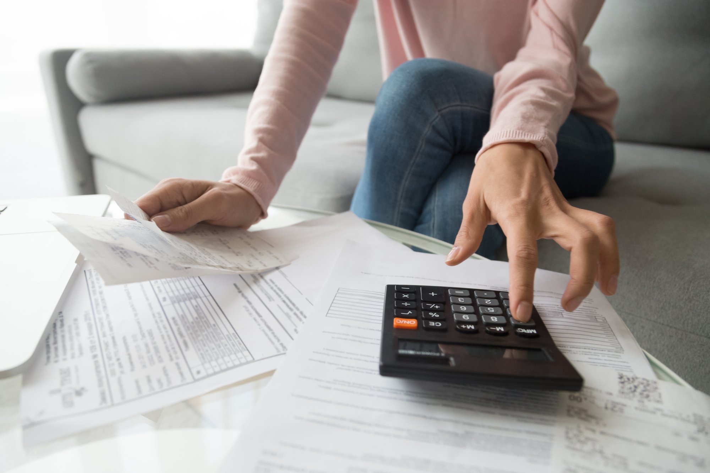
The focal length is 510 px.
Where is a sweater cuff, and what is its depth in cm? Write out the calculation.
Pixel: (522, 138)
Opposite edges: (483, 136), (556, 150)
Size in the image = √((556 − 483)² + (150 − 136)²) = 74 px
Real size ≈ 6.5 cm
Distance from the camera = focal length × real size ÷ size in the image = 510 × 6.5 ÷ 74 = 44.8 cm
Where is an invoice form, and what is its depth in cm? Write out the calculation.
Pixel: (399, 410)
Opposite edges: (257, 403), (644, 361)
Size in the image = √((644 − 257)² + (403 − 361)²) = 389 px
Real size ≈ 21.5 cm
Distance from the camera = focal length × real size ÷ size in the image = 510 × 21.5 ÷ 389 = 28.2 cm
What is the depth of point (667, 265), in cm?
54.6
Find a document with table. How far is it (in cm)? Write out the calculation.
Pixel: (176, 331)
Opposite edges: (20, 402), (387, 238)
Size in the image = √((387 − 20)² + (402 − 238)²) = 402 px
Real size ≈ 26.7 cm
Distance from the camera = focal length × real size ÷ size in the image = 510 × 26.7 ÷ 402 = 33.9 cm
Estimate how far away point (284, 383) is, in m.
0.29
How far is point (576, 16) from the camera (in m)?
0.60
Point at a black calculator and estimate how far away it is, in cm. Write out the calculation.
Pixel: (468, 341)
Opposite edges: (382, 319), (581, 378)
Size in the image = √((581 − 382)² + (378 − 319)²) = 208 px
Real size ≈ 12.6 cm
Distance from the camera = focal length × real size ÷ size in the image = 510 × 12.6 ÷ 208 = 30.9 cm
